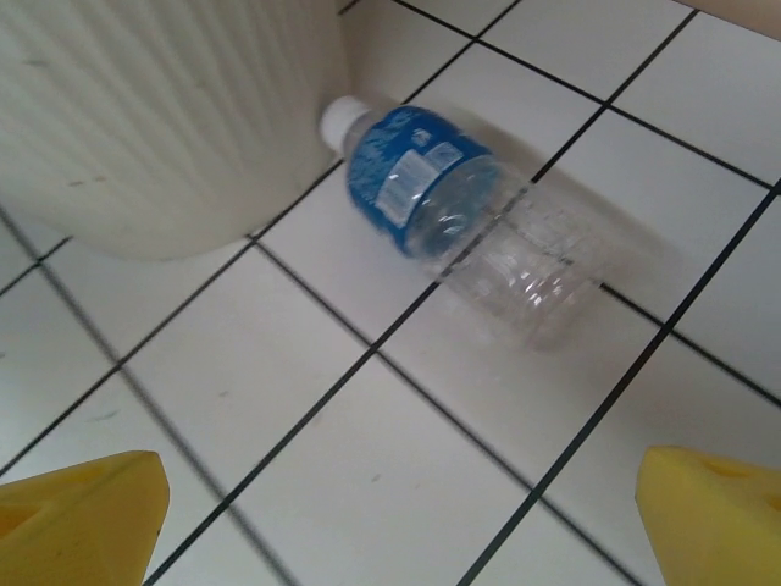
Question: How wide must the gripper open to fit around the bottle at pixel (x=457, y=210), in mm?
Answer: Somewhere near 60 mm.

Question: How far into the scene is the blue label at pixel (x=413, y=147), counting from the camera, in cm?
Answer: Somewhere near 21.1 cm.

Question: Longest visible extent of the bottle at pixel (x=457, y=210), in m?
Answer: Looks like 0.163 m.

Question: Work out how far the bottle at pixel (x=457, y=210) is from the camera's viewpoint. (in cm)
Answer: About 21.4 cm.

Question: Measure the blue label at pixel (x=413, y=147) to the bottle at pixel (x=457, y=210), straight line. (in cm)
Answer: That's roughly 3.4 cm.

